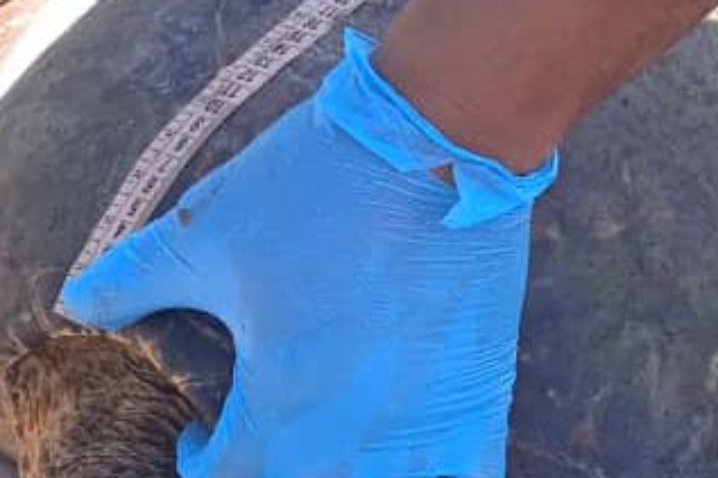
The glove cuff and point 266,53 differ in depth, and the closer of them is the glove cuff.
From the viewpoint of this photo, the blue latex glove is 0.754 metres away.
The 3D distance between the glove cuff at pixel 420,139 and point 583,345 comes to 0.136 metres.
